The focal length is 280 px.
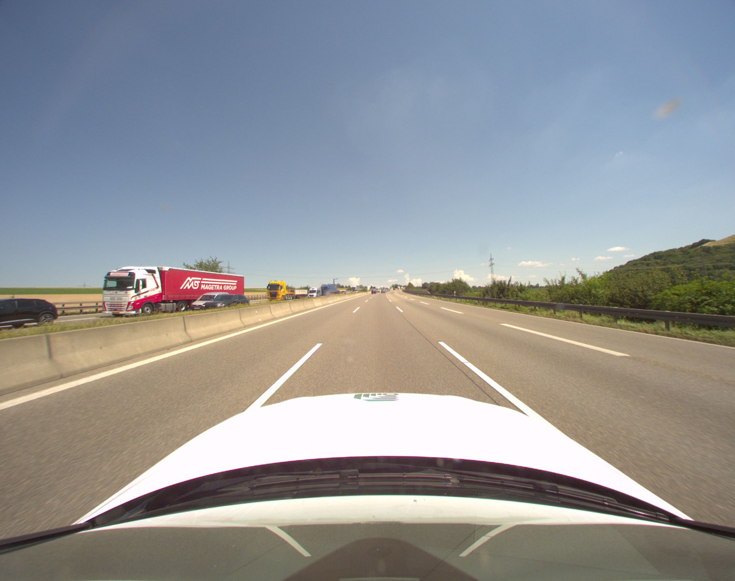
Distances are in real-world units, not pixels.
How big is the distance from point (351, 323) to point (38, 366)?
9452 mm

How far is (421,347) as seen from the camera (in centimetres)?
741

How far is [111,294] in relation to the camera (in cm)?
2036

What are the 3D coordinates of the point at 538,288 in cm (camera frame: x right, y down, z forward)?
(1411, -6, 2347)

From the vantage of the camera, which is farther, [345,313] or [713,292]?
[345,313]

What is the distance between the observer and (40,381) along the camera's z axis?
4.72 m

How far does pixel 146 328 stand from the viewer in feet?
23.6

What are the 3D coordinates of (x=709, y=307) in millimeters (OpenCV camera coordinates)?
(12869, 688, 10490)

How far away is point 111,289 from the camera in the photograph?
2028 cm

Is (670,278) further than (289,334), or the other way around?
(670,278)

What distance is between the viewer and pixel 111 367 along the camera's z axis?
5.79 m

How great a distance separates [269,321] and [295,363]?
939 cm

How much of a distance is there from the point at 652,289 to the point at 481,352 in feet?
42.6

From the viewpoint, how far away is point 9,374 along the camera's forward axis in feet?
14.5

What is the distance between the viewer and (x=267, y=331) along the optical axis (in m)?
10.9

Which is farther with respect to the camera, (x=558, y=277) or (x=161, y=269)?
(x=161, y=269)

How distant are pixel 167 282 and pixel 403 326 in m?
22.4

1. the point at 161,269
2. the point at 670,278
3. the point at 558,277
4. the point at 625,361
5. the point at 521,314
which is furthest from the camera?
the point at 161,269

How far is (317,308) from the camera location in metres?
24.6

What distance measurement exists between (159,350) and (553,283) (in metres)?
25.4

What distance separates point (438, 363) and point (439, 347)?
5.43ft

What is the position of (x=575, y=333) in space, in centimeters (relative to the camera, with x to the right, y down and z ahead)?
(690, 151, 935)

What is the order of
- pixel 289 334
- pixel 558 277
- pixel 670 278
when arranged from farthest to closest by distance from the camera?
pixel 558 277 → pixel 670 278 → pixel 289 334
